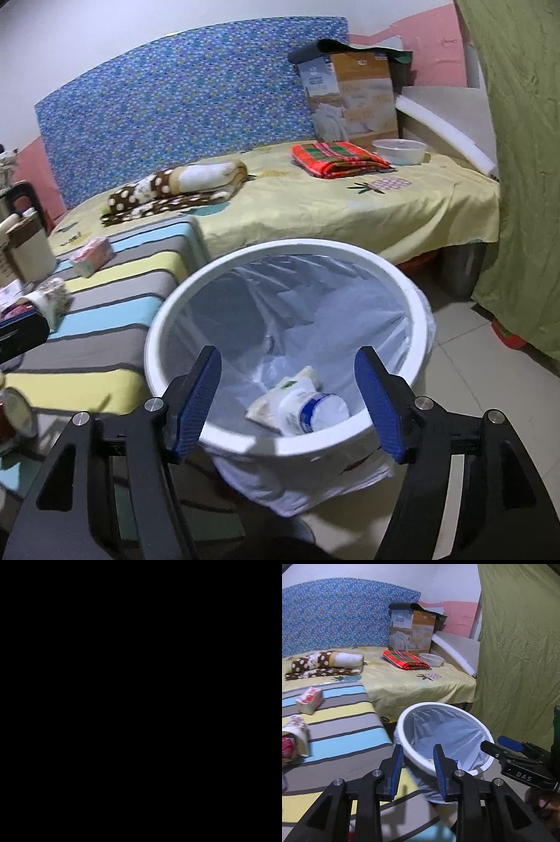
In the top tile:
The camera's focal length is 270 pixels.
Input: Depth to the spot at [130, 381], please.
A. 41.4cm
B. 89.8cm
C. 8.8cm
D. 19.1cm
Output: D
Input: From this vantage point, how far off is the bin seen at [292, 259]?
A. 67.3cm
B. 31.6cm
C. 14.9cm
D. 143.1cm
Output: B
Input: For this image, determine the depth of the spot at [362, 250].
A. 28.0cm
B. 39.6cm
Output: A
Input: depth from camera for the paper bag seen at [284, 390]
A. 28.3cm
B. 17.8cm
C. 11.2cm
Output: A
Input: Give an estimate of the distance between the bin seen at [292, 259] and the cup seen at [314, 412].
A. 9.1cm
B. 2.4cm
C. 4.7cm
D. 17.6cm
Output: D
Input: The cup seen at [314, 412]: less than 13cm from camera?
A. Yes
B. No
Output: B
Input: What depth would a depth sensor at the camera report for the spot at [61, 287]?
A. 42.4cm
B. 18.9cm
C. 28.3cm
D. 12.6cm
Output: C
